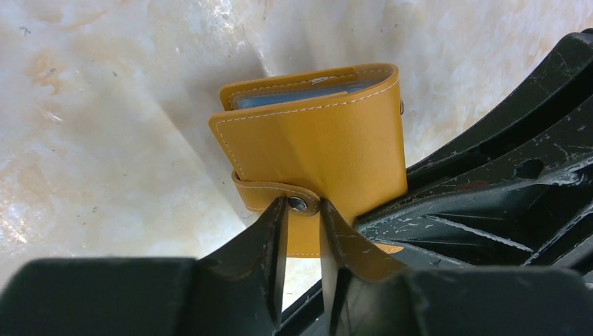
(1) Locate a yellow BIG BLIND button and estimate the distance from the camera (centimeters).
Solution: Yellow BIG BLIND button not found
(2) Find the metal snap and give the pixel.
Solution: (299, 204)
